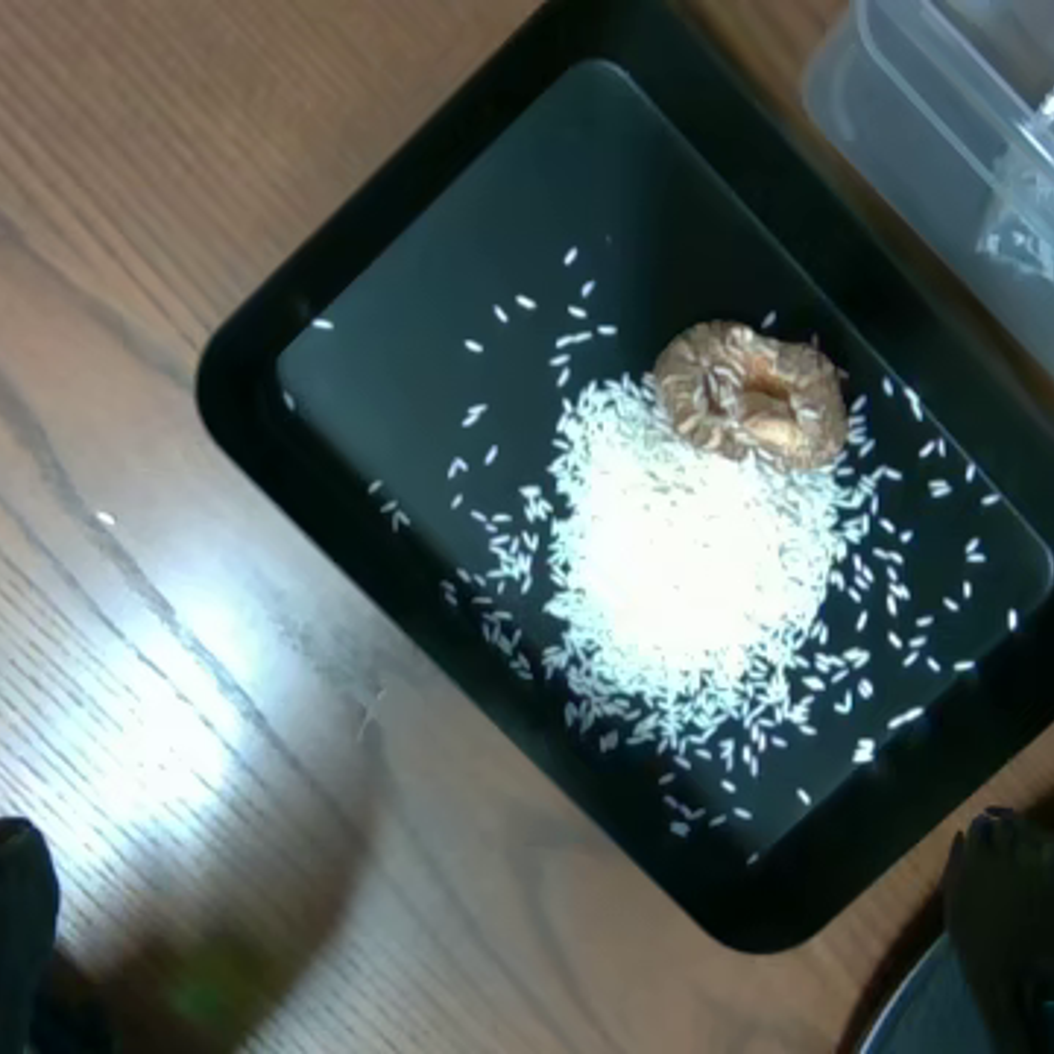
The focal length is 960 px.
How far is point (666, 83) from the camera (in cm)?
30.5
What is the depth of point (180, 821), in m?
0.34
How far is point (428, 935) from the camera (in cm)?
35.1
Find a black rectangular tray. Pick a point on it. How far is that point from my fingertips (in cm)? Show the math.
Where the fingertips would meet: pixel (495, 865), depth: about 9.5 cm
Black rectangular tray: pixel (443, 294), depth: about 31.9 cm
Forward = object depth - fingertip depth = 31.9 - 9.5 = 22.4 cm
Right of the fingertips: about -2.0 cm
Down from the fingertips: about -11.2 cm
Distance = sqrt(forward^2 + right^2 + down^2) = sqrt(22.4^2 + (-2.0)^2 + (-11.2)^2) = 25.1 cm
